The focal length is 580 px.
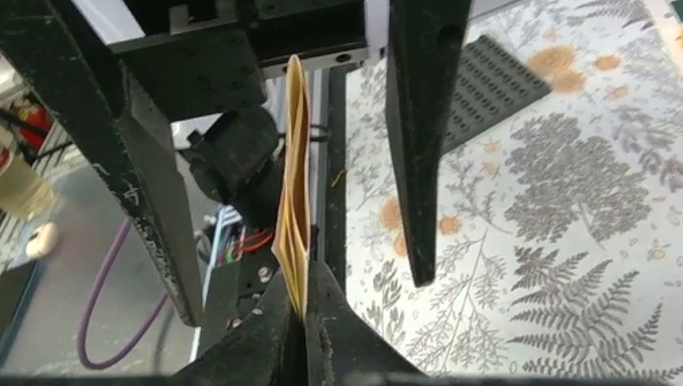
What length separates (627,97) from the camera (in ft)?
1.717

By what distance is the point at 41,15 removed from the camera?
13.6 centimetres

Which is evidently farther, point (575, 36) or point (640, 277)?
point (575, 36)

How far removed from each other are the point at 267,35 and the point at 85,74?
2.75 inches

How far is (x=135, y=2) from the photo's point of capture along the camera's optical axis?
17.3 cm

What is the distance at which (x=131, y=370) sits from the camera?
0.569 metres

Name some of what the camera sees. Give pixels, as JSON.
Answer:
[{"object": "letter", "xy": [295, 170]}]

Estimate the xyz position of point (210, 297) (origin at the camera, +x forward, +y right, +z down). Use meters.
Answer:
(0.585, -0.134, 0.107)

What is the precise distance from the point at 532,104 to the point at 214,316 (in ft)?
1.214

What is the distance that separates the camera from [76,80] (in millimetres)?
151

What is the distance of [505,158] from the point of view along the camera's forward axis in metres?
0.541

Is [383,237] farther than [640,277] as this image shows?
Yes

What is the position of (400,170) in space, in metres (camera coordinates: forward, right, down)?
(0.177, 0.017, -0.007)

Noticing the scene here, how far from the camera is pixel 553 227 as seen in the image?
1.544 ft

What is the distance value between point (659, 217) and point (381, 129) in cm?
29.3

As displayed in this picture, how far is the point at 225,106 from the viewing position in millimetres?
214

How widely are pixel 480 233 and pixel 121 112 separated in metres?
0.382

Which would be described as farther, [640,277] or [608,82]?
[608,82]
